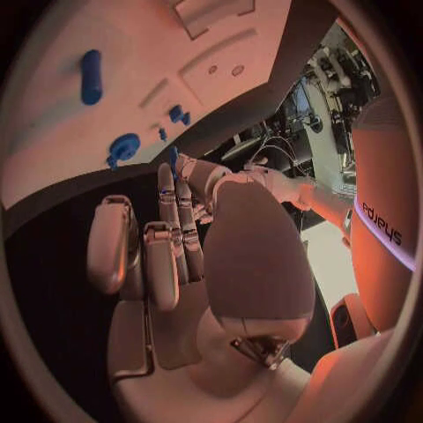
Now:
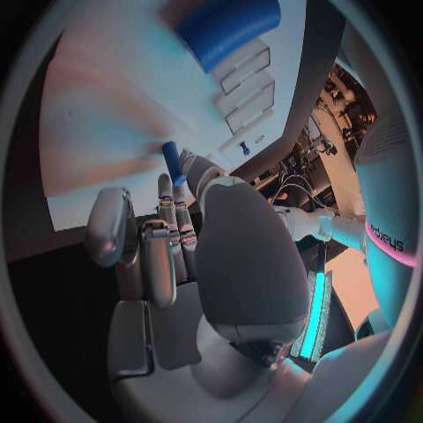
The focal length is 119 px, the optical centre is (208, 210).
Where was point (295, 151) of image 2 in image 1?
[281, 115]
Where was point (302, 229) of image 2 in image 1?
[281, 194]
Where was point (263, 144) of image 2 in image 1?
[242, 86]
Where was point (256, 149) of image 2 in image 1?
[232, 89]
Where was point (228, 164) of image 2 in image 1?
[195, 102]
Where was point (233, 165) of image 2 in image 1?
[202, 106]
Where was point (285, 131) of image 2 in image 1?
[271, 78]
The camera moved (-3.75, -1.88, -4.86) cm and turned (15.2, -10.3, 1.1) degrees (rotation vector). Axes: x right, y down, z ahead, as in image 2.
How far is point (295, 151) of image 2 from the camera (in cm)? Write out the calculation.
In image 1: (281, 115)
Lens distortion: too large to triangulate
Depth ≈ 55.2 cm
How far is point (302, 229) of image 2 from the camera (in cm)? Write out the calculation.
In image 1: (281, 194)
Lens distortion: too large to triangulate
Depth ≈ 39.4 cm
